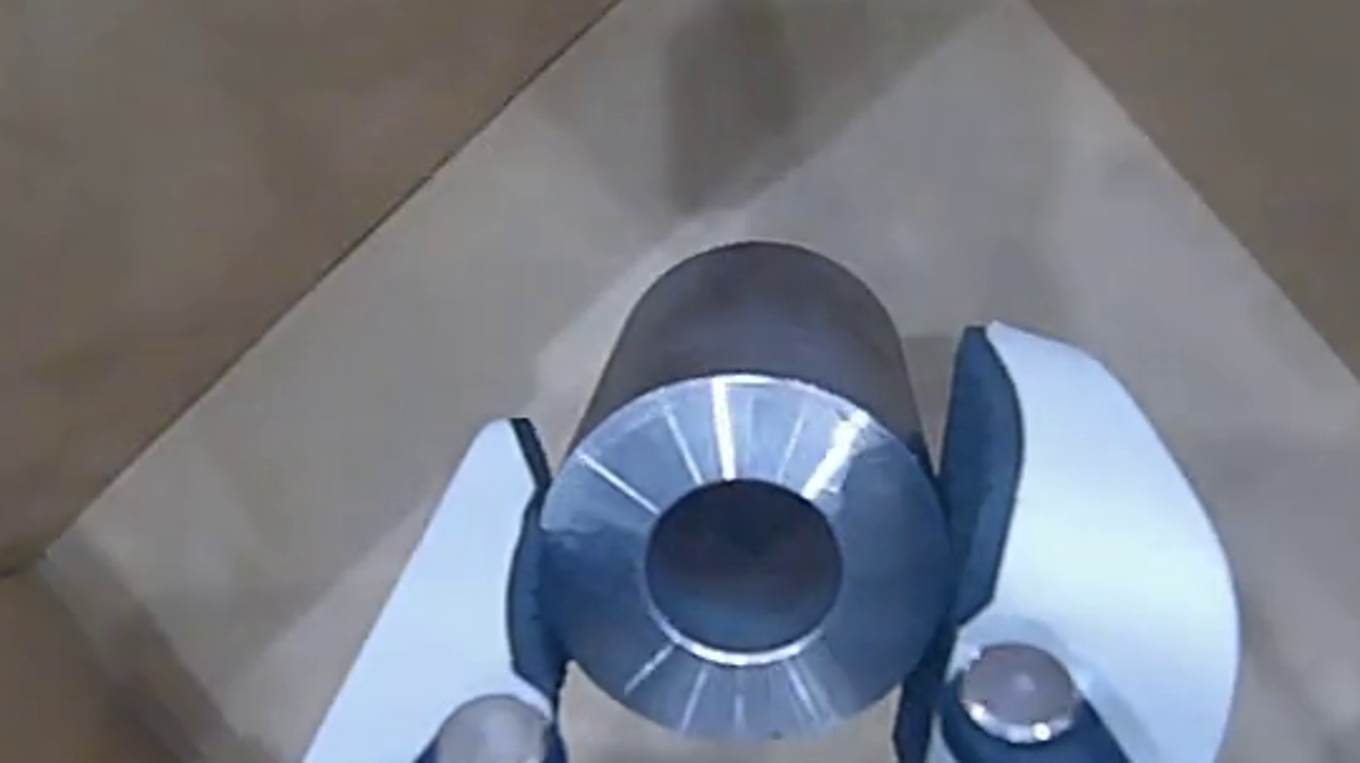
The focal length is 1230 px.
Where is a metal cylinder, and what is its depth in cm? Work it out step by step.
Location: (741, 502)
Edges: (543, 541), (923, 452)
Size in the image = √((923 - 543)² + (541 - 452)²) = 390 px
Actual size ≈ 3.2 cm
Depth = focal length · actual size / size in the image = 1230 · 3.2 / 390 = 10.1 cm
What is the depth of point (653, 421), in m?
0.10
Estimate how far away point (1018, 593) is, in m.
0.10
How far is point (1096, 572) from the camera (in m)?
0.10
